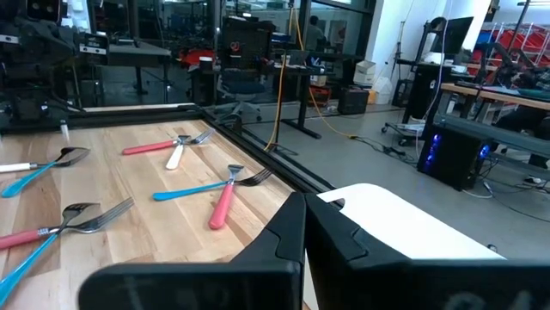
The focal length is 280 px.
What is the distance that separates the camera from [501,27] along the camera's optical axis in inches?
155.06

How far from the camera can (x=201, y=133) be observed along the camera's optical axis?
0.68 metres

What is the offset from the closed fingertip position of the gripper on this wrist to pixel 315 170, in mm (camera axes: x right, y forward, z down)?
(334, 2558, 118)

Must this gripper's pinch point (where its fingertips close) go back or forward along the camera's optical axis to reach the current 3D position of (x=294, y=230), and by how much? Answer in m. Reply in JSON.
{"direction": "back", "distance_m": 0.037}

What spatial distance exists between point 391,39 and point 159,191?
18.032 feet

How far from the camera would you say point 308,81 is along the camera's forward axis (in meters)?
3.53

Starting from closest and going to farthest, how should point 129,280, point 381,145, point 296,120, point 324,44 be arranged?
point 129,280
point 381,145
point 296,120
point 324,44

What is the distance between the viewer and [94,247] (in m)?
0.31

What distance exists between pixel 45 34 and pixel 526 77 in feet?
11.95

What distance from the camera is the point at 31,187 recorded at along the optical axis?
398mm

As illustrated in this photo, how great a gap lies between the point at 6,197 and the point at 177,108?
1.564 feet

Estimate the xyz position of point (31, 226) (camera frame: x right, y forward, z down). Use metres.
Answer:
(-0.296, 0.328, 0.084)

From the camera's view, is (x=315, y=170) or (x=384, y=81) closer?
(x=315, y=170)

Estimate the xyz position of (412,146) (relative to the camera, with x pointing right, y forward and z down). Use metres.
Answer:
(1.686, 3.532, -0.113)

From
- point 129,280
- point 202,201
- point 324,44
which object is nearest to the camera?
point 129,280

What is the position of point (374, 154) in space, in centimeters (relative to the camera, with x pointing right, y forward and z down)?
(109.0, 320.6, -1.3)

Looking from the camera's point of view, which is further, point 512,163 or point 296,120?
point 296,120

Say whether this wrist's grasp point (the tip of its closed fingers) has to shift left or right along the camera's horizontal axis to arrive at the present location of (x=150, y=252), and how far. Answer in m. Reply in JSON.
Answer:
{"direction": "left", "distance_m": 0.155}

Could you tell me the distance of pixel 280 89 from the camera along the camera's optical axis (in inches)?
110.92

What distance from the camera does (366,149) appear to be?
332.9cm

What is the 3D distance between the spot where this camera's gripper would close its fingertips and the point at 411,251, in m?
0.23

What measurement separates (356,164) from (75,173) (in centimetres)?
269.7

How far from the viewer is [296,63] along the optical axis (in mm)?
3231

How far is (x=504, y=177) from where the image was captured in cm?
291.3

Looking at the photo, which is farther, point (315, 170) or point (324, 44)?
point (324, 44)

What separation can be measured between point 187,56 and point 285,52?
99.1 cm

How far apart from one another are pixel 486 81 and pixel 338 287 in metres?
3.82
